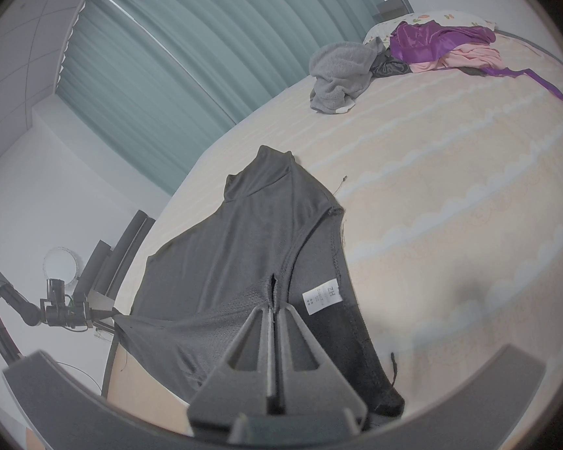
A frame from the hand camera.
* **depth order pixel x=118, y=184 vs pixel x=175, y=332 - farther:** pixel x=118, y=184
* **depth order pixel x=195, y=347 vs pixel x=332, y=325 - farther:** pixel x=195, y=347
* **depth order pixel x=141, y=268 vs pixel x=200, y=285 - farther:** pixel x=141, y=268
* **pixel x=150, y=155 distance from lens:** 1734 millimetres
